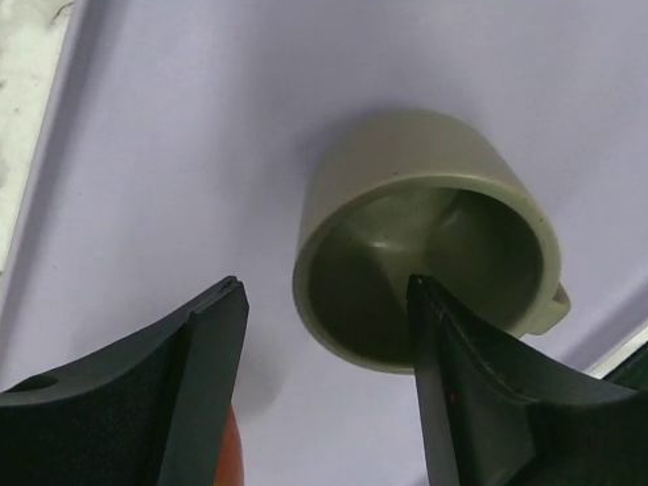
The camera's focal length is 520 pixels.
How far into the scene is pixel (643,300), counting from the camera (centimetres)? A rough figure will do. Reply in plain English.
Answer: Measured from the camera, pixel (643,300) is 20 centimetres away.
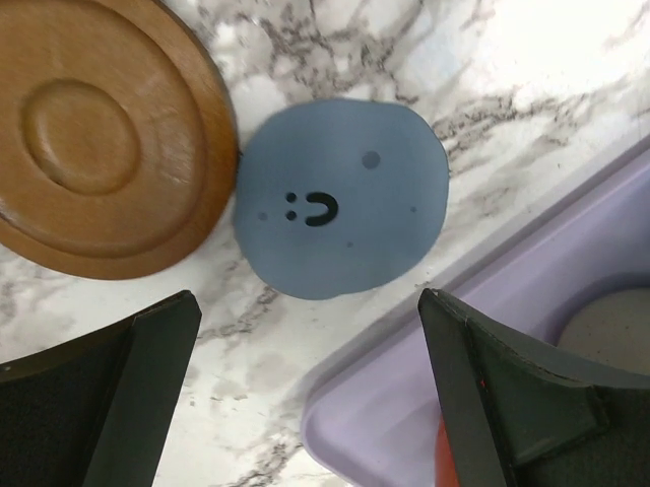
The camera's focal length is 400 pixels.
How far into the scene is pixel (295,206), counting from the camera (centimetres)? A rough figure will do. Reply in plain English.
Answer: Measured from the camera, pixel (295,206) is 16 centimetres away.
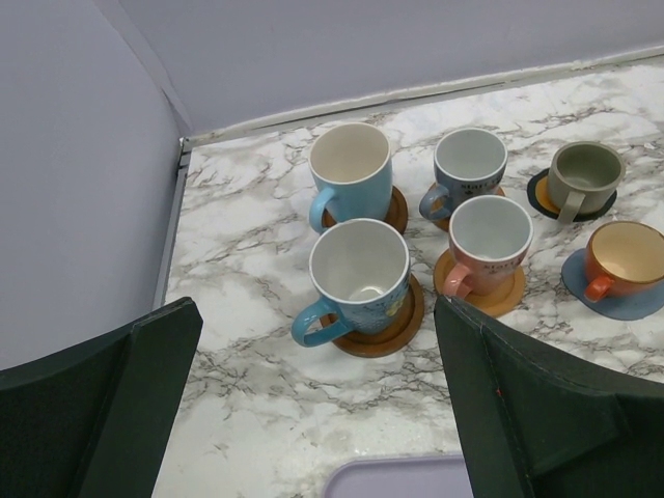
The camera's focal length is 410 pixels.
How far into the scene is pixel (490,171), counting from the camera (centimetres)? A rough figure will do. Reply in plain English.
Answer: Measured from the camera, pixel (490,171) is 41 centimetres away.
